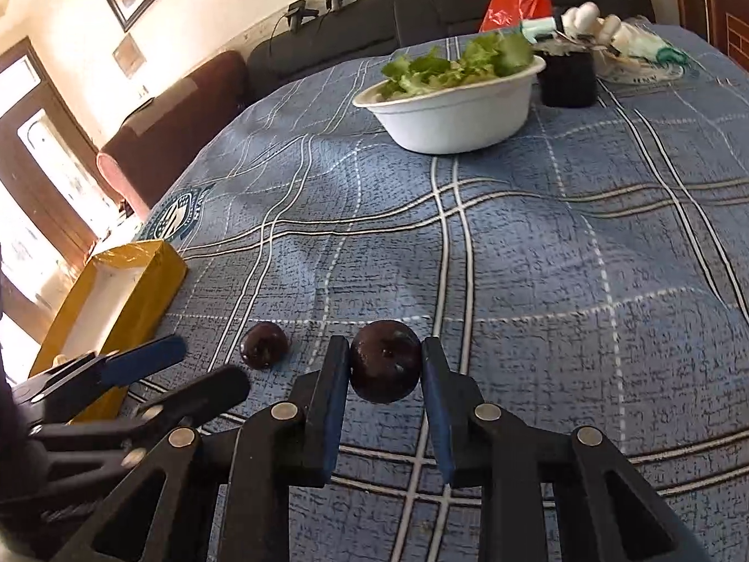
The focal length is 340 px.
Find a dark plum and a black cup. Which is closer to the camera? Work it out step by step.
Dark plum: at (386, 362), depth ≈ 10.7 cm
Black cup: at (568, 77), depth ≈ 22.4 cm
Depths: 10.7 < 22.4
Closer: dark plum
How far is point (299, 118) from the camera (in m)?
0.47
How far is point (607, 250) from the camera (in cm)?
13.3
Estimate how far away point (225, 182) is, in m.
0.41
